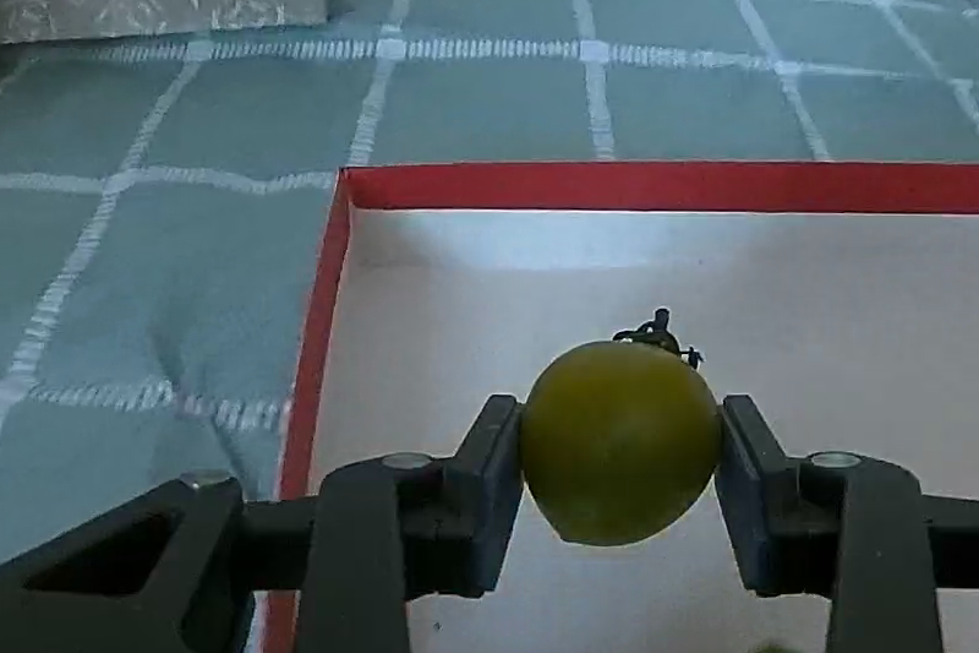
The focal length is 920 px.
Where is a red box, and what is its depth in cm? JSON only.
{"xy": [751, 186], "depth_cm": 28.8}
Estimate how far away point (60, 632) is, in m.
0.059
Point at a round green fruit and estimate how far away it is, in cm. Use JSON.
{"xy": [616, 456], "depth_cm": 13.2}
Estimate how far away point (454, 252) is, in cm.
27.5
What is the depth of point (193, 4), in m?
0.380
